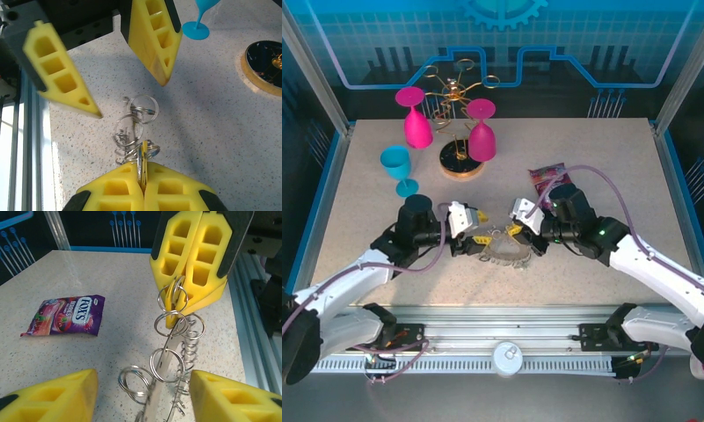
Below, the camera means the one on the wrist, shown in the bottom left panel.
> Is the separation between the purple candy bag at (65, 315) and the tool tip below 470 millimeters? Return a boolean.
True
